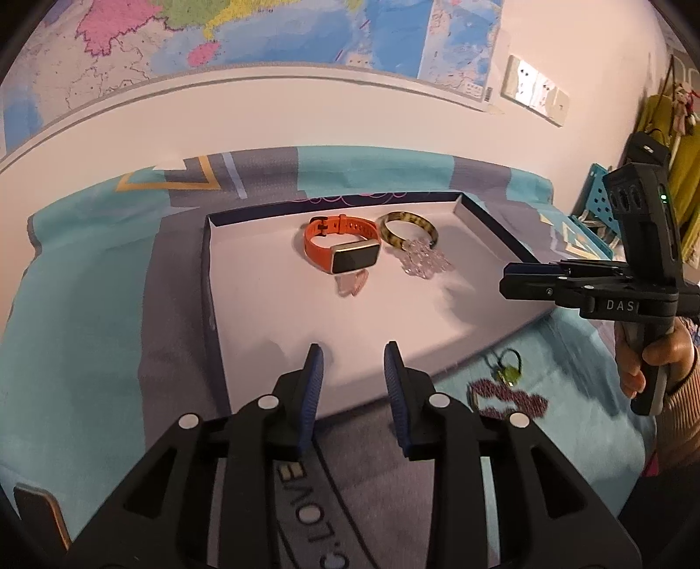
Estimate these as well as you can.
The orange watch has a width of 6.1 cm.
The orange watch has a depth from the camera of 20.8 cm.
